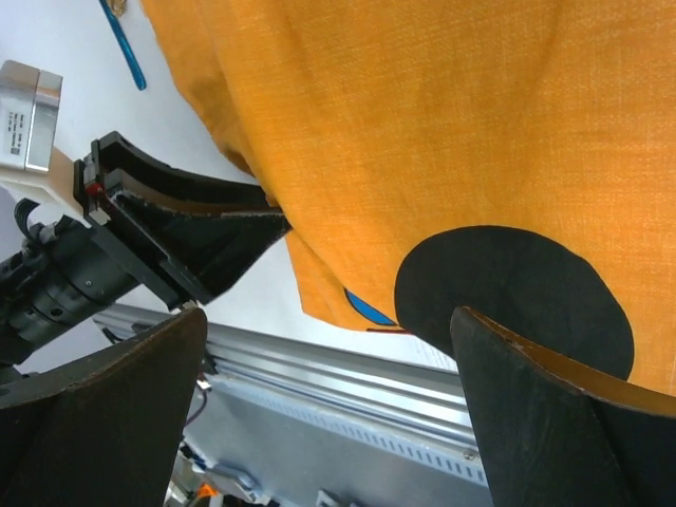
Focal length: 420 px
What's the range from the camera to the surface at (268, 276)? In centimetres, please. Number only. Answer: 39.4
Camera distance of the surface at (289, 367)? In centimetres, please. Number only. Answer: 48.9
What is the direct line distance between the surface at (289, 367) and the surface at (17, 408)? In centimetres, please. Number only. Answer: 44.1
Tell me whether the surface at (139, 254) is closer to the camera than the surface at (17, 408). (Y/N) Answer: N
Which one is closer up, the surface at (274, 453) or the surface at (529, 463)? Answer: surface at (529, 463)
